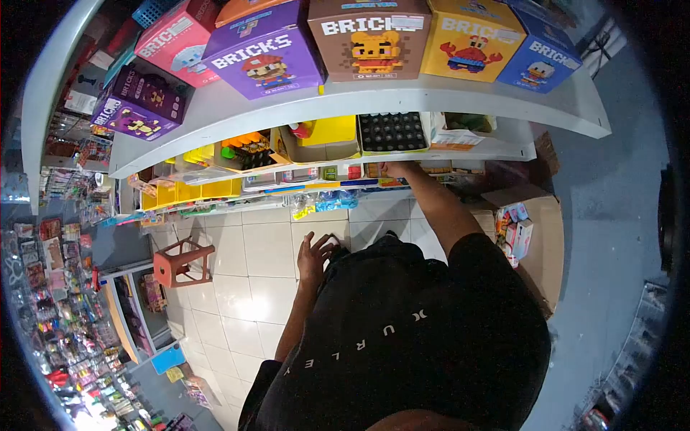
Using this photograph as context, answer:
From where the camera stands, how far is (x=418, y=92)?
0.167 meters

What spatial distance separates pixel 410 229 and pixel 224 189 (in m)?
1.092

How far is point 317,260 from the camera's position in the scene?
0.602 m

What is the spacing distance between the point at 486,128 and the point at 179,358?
3097 mm

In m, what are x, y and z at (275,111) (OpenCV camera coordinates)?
(-0.063, -0.110, 0.200)

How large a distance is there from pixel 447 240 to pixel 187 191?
95.3cm

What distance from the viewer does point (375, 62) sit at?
0.465 ft

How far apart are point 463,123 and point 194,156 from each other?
51.1cm

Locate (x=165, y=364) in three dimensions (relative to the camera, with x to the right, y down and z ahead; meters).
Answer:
(-1.983, 1.669, 1.536)

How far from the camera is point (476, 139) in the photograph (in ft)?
1.023

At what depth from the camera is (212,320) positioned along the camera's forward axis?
1674 millimetres

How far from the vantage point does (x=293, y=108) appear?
0.651ft

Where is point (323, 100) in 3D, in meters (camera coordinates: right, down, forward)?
(-0.014, -0.112, 0.187)

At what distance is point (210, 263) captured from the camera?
1645 millimetres

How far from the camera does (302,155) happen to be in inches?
16.89

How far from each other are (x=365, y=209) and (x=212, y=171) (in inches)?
41.19

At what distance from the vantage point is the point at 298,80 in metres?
0.164

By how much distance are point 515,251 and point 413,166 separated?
69.9 centimetres
